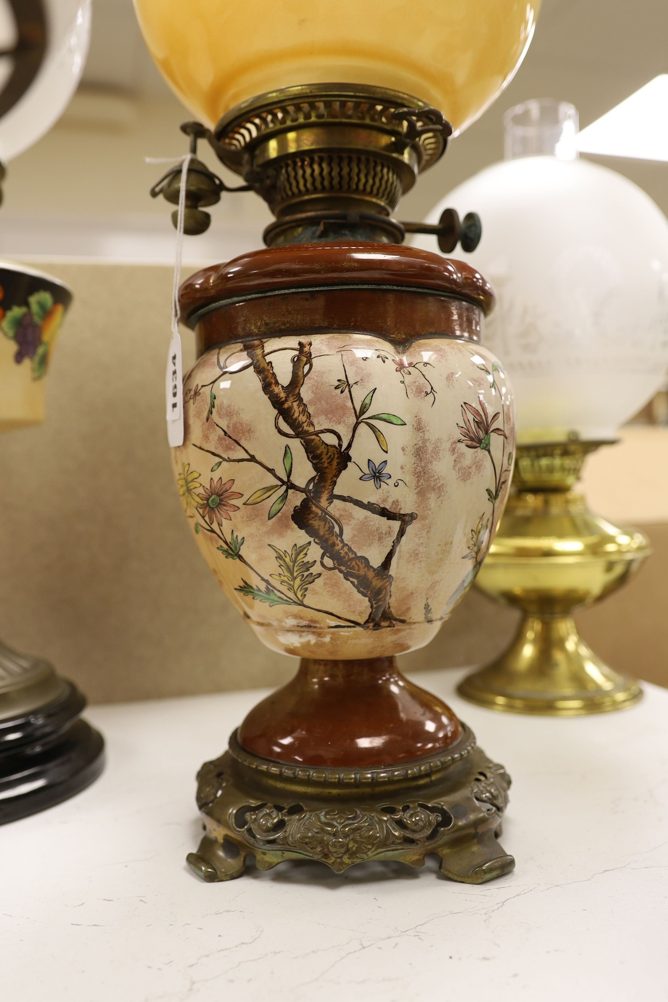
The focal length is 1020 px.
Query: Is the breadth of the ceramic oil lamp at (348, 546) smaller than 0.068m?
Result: No.
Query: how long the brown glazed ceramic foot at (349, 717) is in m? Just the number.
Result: 0.110
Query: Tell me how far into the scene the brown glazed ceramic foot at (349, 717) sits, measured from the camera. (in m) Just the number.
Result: 0.535
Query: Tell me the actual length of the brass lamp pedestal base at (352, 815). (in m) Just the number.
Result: 0.150
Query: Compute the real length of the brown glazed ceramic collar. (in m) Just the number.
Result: 0.143
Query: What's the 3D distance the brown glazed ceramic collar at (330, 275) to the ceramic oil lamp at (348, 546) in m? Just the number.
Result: 0.131
